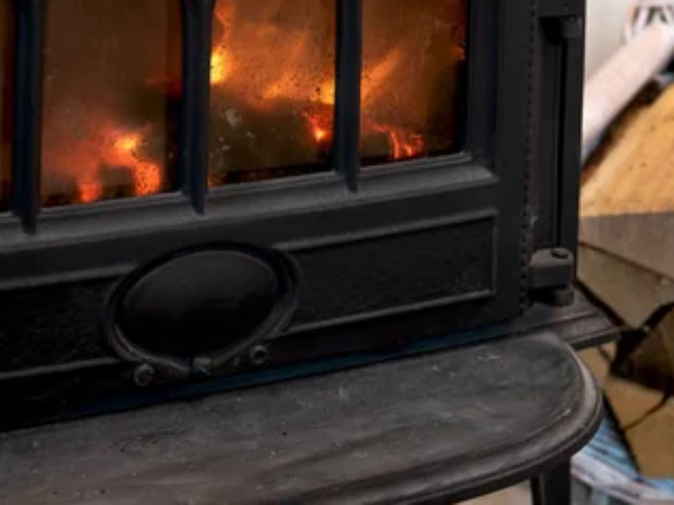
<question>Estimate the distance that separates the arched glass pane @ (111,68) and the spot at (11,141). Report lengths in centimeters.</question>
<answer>7 cm</answer>
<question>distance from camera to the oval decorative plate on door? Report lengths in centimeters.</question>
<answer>147 cm</answer>
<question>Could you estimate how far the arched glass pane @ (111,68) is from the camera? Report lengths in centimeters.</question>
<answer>143 cm</answer>
